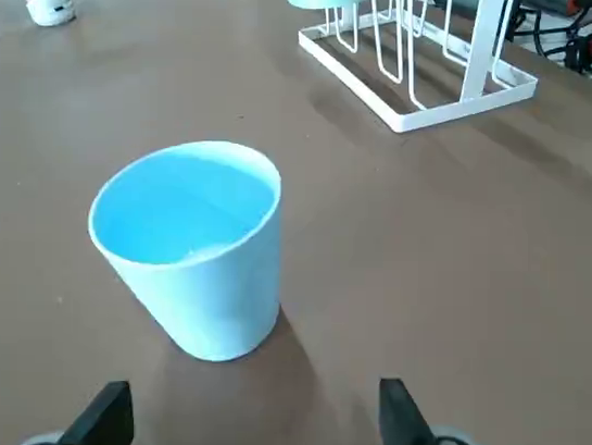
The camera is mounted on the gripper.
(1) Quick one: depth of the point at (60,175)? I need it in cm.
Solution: 33.2
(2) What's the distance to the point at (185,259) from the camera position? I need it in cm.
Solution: 21.5
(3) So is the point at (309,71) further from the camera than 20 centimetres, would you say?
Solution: yes
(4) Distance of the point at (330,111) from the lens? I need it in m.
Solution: 0.372
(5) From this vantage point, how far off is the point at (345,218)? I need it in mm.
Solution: 270
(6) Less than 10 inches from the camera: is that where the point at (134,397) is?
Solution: yes
